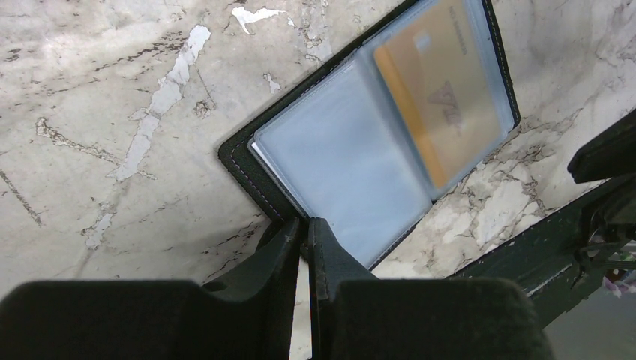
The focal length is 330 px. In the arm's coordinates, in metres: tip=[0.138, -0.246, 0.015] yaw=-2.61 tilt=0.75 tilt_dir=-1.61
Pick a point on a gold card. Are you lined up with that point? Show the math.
Gold card: at (427, 59)
Going straight down, the gripper lands at: (298, 219)
Error right in the image ≈ 0.064 m
Error up in the image ≈ 0.074 m
Image right, in the arm's axes = (cos(yaw), sin(yaw)) = (cos(-2.61), sin(-2.61)) = (-0.862, -0.507)
Image up, in the arm's axes = (-sin(yaw), cos(yaw)) = (0.507, -0.862)
Move = error right × image right + error up × image up = 0.064 × (-0.862, -0.507) + 0.074 × (0.507, -0.862) = (-0.018, -0.096) m
Goal = tip + move = (0.138, -0.246) + (-0.018, -0.096) = (0.120, -0.342) m
Length of the move = √((-0.018)² + (-0.096)²) = 0.098 m
Lined up (within 0.02 m)? 0.098 ≥ 0.02, so no
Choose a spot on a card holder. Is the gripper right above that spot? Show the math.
Card holder: at (325, 159)
Going straight down, the gripper lands at: (298, 219)
Error right in the image ≈ 0.011 m
Error up in the image ≈ 0.030 m
Image right, in the arm's axes = (cos(yaw), sin(yaw)) = (cos(-2.61), sin(-2.61)) = (-0.862, -0.507)
Image up, in the arm's axes = (-sin(yaw), cos(yaw)) = (0.507, -0.862)
Move = error right × image right + error up × image up = 0.011 × (-0.862, -0.507) + 0.030 × (0.507, -0.862) = (0.006, -0.031) m
Goal = tip + move = (0.138, -0.246) + (0.006, -0.031) = (0.144, -0.277) m
Length of the move = √(0.006² + (-0.031)²) = 0.032 m
Lined up (within 0.02 m)? 0.032 ≥ 0.02, so no
